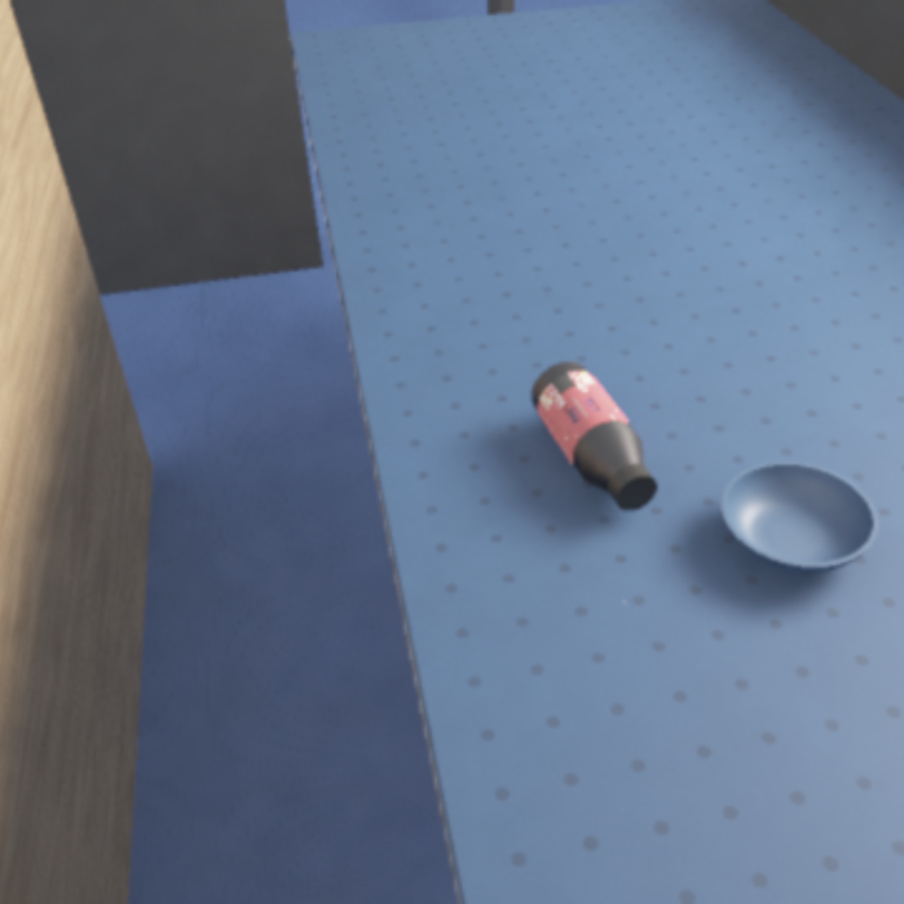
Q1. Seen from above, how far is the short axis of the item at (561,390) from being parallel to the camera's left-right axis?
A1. 17 deg

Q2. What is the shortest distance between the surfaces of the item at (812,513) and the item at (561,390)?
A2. 1.6 inches

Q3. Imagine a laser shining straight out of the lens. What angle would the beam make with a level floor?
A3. 40 deg

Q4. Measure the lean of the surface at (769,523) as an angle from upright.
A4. 88 deg

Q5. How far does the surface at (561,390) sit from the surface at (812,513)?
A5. 7.4 inches

